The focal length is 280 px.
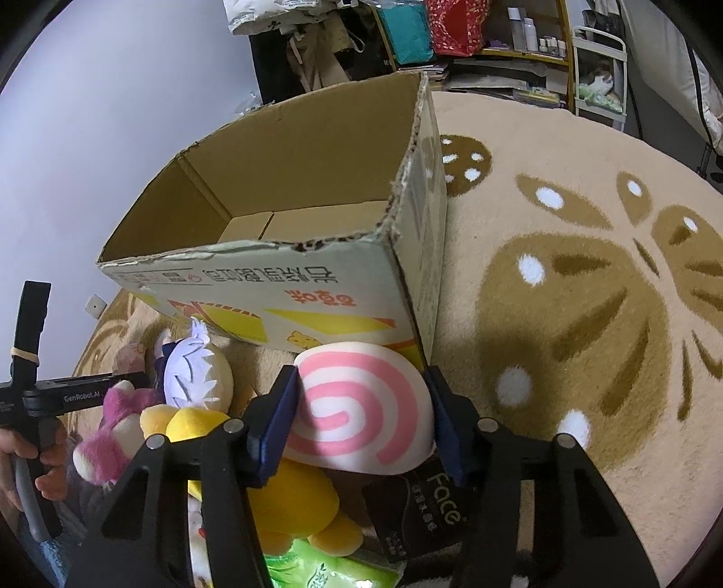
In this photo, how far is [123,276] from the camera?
134 millimetres

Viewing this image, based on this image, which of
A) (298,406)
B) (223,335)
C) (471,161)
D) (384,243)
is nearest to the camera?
(384,243)

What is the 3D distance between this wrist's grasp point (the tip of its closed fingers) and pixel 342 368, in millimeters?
26

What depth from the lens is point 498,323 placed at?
0.15 metres

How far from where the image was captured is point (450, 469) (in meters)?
0.07

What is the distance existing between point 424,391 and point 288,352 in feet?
0.38

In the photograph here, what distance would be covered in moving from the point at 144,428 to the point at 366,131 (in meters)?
0.23

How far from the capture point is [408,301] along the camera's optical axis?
0.280 feet

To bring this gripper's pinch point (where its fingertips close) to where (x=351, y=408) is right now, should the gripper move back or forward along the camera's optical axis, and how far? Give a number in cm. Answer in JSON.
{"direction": "back", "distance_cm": 3.2}

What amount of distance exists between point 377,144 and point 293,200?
10.7 centimetres

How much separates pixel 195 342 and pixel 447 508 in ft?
0.56

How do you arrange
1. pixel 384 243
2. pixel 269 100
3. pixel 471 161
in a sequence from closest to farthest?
pixel 384 243 → pixel 471 161 → pixel 269 100

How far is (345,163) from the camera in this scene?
0.20 metres

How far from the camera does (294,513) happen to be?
0.08 m

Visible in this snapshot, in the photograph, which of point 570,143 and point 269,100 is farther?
point 269,100

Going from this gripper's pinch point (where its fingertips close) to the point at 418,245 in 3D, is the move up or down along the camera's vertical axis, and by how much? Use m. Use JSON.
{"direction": "up", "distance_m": 0.054}

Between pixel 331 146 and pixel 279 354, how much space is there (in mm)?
158

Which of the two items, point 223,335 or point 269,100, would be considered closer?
point 223,335

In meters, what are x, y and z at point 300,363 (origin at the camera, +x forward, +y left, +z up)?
(0.114, 0.026, -0.027)

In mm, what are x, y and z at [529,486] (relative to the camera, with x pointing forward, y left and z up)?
(98, -86, -94)

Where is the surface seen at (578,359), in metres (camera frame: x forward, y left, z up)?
(0.122, -0.125, -0.034)

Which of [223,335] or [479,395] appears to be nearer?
[479,395]

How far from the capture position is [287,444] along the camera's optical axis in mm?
99

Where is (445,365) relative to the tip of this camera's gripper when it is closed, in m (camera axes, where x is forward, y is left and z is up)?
(0.019, -0.047, 0.000)

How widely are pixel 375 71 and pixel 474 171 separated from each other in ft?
3.53

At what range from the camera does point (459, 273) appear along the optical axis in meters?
0.17

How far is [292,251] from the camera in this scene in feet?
0.23
